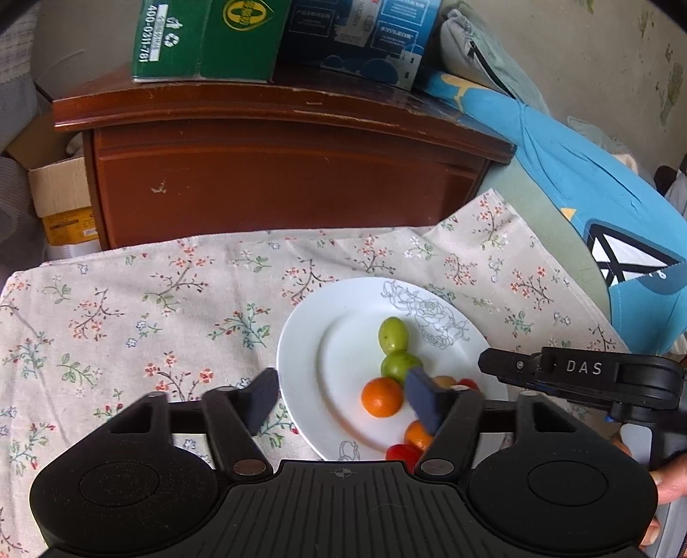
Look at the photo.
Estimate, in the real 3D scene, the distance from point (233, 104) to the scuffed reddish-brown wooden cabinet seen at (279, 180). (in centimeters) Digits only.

9.6

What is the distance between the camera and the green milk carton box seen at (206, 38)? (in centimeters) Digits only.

15.7

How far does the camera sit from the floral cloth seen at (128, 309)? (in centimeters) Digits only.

22.8

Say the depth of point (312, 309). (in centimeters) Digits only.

26.7

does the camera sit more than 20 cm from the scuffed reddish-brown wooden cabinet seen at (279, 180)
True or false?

True

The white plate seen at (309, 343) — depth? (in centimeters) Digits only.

24.6

